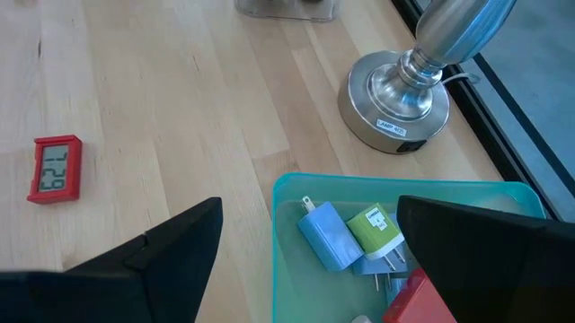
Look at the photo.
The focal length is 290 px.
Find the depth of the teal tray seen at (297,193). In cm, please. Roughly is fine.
29 cm
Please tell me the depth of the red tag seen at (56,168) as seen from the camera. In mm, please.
274 mm
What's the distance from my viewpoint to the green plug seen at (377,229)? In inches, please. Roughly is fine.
10 in
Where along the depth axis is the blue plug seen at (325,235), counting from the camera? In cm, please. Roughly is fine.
25 cm
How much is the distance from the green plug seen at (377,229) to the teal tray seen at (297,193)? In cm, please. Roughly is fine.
8 cm
